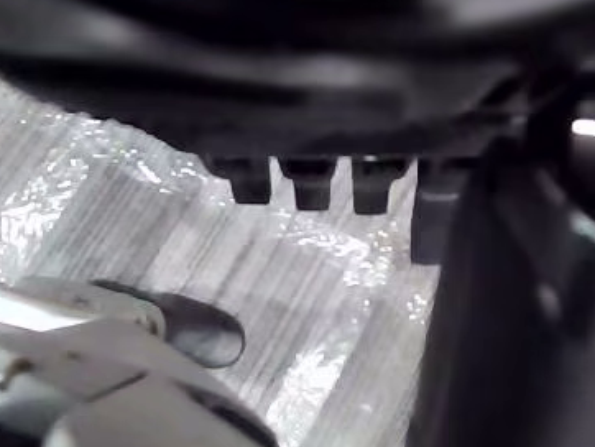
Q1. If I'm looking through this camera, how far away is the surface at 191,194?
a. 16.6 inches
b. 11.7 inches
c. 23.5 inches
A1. c

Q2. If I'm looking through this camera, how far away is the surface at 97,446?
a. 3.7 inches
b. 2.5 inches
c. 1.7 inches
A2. b

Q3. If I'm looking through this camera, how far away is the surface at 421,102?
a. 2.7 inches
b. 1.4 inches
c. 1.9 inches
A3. c

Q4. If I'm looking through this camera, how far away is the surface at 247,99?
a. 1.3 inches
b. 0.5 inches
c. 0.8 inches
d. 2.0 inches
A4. d

